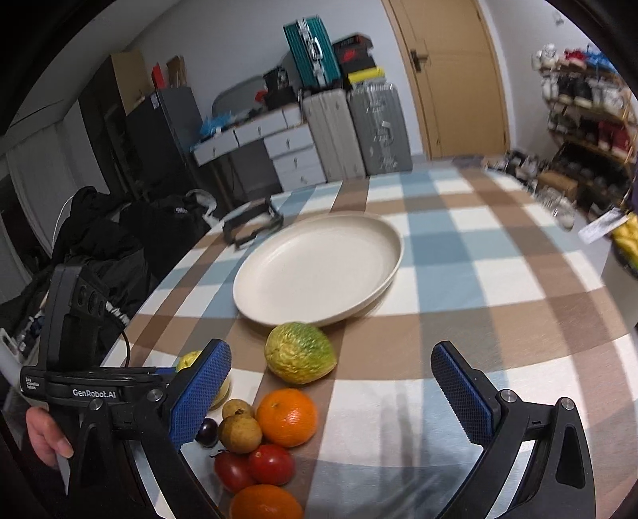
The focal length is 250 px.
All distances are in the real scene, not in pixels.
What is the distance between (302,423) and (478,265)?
257 mm

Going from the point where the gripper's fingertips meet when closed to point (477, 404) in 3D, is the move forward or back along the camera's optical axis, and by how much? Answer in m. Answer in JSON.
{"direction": "back", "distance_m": 0.061}

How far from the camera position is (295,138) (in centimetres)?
179.1

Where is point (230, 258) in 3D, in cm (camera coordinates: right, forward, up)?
(-19.7, 45.2, 3.4)

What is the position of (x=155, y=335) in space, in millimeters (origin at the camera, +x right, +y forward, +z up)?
(-298, 329, -101)

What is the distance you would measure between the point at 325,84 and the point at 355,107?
323mm

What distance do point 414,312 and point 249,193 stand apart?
3.030m

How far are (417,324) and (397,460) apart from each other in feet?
0.431

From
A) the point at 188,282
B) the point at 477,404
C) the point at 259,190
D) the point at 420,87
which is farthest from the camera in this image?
the point at 259,190

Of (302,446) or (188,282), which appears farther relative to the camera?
(188,282)

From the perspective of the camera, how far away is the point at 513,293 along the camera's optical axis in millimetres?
214

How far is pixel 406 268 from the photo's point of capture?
0.966ft

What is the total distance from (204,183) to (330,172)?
4.576 feet

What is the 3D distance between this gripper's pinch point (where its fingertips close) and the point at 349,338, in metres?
0.114

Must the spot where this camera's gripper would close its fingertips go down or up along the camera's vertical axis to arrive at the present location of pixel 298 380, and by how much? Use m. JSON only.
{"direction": "down", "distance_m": 0.050}

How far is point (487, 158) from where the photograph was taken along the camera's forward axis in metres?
2.182

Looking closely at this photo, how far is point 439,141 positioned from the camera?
2330 mm

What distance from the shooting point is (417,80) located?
1886 millimetres

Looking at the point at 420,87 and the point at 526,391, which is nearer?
the point at 526,391

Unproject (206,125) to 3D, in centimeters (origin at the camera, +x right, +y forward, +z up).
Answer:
(-133.9, 201.4, 162.1)

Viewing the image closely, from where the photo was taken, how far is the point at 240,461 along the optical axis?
0.444 feet

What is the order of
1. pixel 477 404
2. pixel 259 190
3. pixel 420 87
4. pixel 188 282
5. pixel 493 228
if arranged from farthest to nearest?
pixel 259 190 > pixel 420 87 > pixel 188 282 > pixel 493 228 > pixel 477 404

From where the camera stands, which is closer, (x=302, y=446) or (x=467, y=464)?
(x=467, y=464)

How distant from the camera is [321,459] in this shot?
150 mm

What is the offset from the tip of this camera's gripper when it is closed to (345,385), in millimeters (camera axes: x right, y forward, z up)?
(11, 71, -59)

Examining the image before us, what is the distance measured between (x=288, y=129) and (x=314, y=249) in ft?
6.066

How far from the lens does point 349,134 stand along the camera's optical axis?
1694 millimetres
